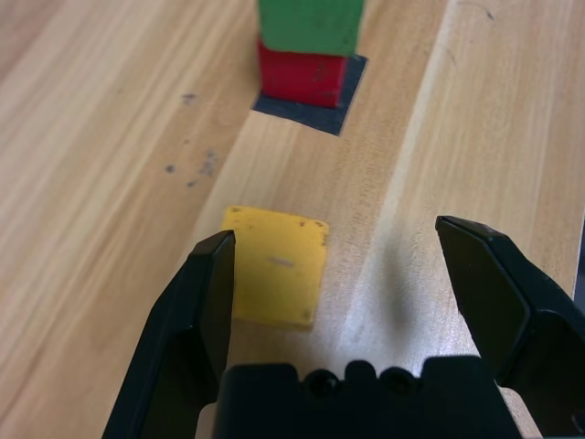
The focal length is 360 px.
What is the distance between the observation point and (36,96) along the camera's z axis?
0.194 metres

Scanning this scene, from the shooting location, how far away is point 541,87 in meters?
0.193

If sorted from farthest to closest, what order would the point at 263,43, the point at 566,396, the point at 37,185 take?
the point at 37,185 > the point at 263,43 > the point at 566,396

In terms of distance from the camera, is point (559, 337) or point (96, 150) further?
point (96, 150)

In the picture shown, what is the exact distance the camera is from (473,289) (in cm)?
9.9

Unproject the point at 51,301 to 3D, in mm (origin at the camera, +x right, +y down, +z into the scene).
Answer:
(-109, 36, 162)

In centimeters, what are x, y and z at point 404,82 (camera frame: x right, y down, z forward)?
(6.0, -7.5, 19.5)

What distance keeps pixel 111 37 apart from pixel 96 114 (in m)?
0.051

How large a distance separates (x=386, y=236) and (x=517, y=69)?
123 mm

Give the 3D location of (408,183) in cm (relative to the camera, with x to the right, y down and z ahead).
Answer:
(5.7, -1.9, 17.8)

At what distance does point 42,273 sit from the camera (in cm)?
16.5

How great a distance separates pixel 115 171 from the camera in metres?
0.180

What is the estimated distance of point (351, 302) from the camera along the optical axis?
163mm

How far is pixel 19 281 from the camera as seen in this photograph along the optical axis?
164 mm

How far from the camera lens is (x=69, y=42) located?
0.671 ft

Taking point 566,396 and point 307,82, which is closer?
point 566,396

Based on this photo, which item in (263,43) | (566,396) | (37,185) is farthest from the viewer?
(37,185)

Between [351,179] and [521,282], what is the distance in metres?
0.107

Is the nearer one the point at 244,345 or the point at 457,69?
the point at 244,345

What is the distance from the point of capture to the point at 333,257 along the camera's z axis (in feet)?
0.552

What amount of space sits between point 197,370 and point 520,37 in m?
0.236

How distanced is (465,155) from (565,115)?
59mm

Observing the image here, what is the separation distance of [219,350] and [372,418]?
48mm
